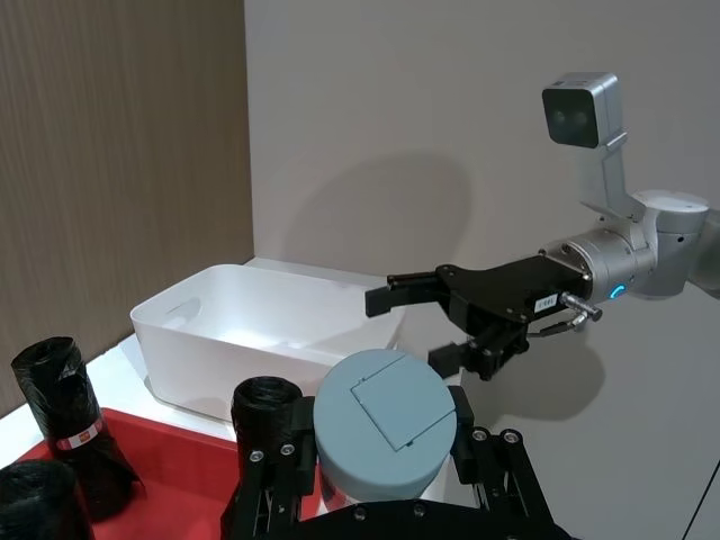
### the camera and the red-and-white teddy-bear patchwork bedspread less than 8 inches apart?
Red-and-white teddy-bear patchwork bedspread not found

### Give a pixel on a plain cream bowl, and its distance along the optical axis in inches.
Not in view

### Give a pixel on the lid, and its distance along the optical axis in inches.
(386, 422), 5.9 inches

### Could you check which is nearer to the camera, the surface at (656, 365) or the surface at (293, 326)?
The surface at (293, 326)

